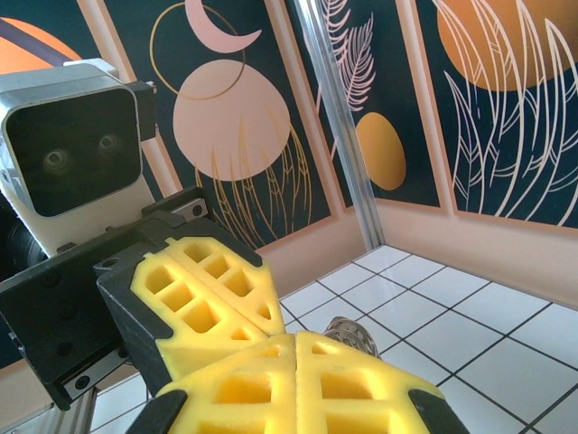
Estimate the camera's range to the surface at <407, 394>. Use a full sentence.
From the lens, the surface at <407, 394> is about 0.06 m away.
Hey, which is nearer the camera, the surface at <475, 141> or the surface at <51, 187>? Use a full sentence.
Weighing the surface at <475, 141> against the surface at <51, 187> for camera distance, the nearer is the surface at <51, 187>.
Compute the depth of the surface at <378, 208> in camera coordinates. Use a full sentence.
The surface at <378, 208> sits 0.89 m from the camera.
